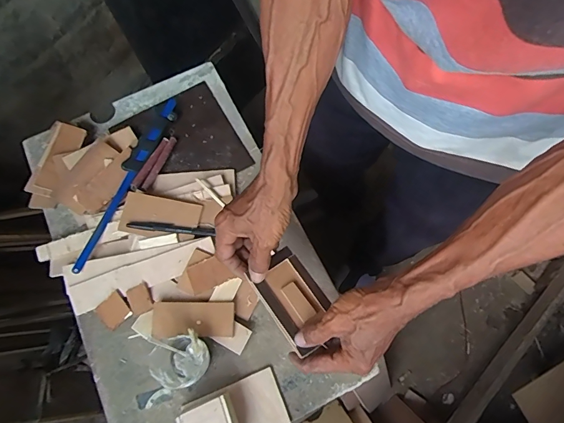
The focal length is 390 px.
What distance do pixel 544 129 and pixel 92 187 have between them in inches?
22.65

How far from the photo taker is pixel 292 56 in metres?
0.347

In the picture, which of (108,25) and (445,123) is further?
(108,25)

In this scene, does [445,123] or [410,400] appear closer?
[445,123]

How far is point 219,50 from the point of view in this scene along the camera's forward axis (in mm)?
1040

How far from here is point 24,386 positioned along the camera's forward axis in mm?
686

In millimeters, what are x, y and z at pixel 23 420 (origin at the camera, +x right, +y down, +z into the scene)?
(-454, 368, 676)

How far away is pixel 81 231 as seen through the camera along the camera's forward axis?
0.566 metres

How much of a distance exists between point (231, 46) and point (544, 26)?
3.201ft

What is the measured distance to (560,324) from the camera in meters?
1.052

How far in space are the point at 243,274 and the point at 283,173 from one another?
0.444ft

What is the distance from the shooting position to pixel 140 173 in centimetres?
58.5

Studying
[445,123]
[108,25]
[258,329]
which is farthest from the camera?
[108,25]

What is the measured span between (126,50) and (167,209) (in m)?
0.873

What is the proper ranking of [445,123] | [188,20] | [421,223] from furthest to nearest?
[188,20] → [421,223] → [445,123]

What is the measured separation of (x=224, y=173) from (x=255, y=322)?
0.746 feet

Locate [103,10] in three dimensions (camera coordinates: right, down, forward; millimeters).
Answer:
(-493, -555, 1063)

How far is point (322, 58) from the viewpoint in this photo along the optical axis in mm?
357

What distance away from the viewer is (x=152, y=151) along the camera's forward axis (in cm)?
60.9

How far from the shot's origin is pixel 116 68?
1215 mm

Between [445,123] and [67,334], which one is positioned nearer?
[445,123]

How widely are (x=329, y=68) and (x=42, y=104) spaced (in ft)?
3.345

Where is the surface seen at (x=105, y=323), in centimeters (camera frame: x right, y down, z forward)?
(-24.5, 15.5, 53.4)
